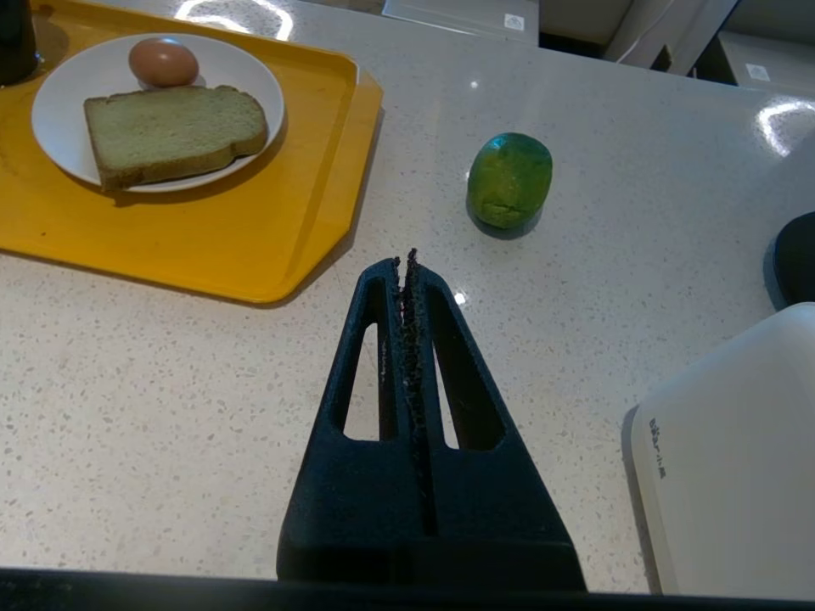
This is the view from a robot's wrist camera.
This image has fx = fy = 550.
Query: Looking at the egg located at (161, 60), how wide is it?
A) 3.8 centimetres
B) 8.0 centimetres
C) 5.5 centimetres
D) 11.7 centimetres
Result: C
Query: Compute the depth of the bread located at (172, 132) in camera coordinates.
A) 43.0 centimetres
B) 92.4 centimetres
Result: A
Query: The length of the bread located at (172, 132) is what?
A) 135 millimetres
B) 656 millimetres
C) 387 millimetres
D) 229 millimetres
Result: A
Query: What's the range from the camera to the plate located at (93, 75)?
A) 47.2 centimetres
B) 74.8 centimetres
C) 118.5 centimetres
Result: A
